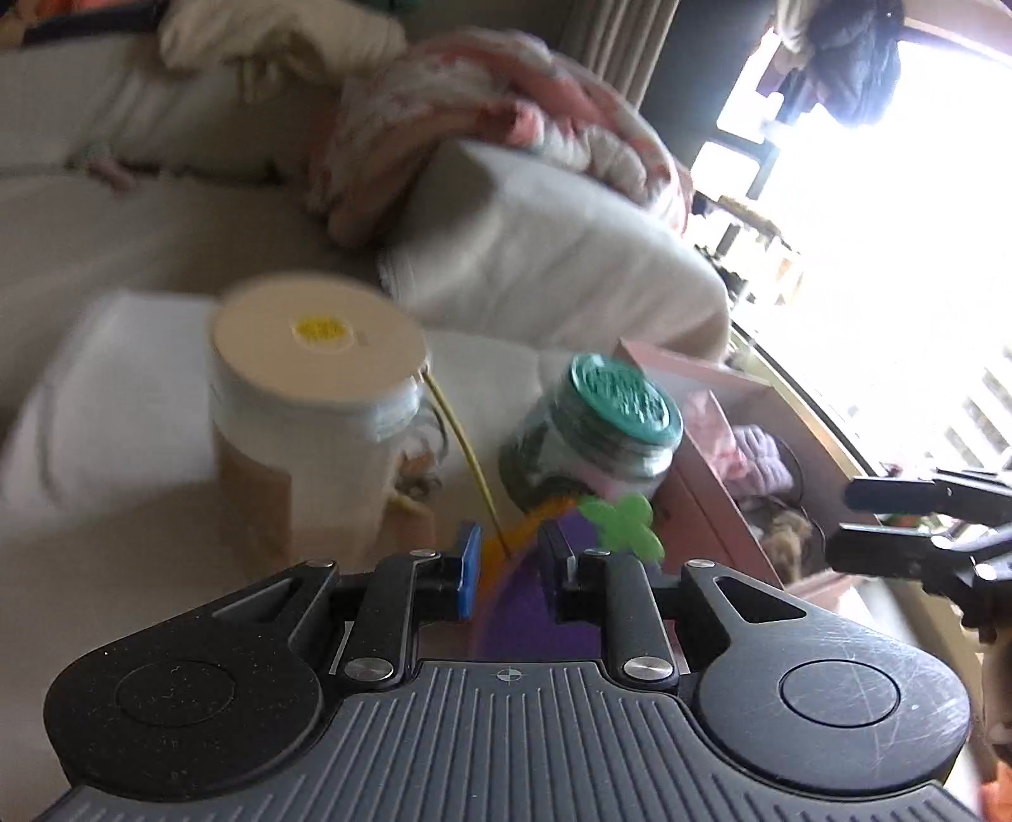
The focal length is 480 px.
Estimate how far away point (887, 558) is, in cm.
12.4
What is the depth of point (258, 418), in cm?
12.1
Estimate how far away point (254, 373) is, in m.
0.117
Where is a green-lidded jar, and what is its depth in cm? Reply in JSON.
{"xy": [602, 435], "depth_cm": 21.0}
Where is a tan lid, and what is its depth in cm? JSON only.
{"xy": [303, 335], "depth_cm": 13.7}
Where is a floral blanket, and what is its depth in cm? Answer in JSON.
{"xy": [493, 86], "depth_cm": 47.3}
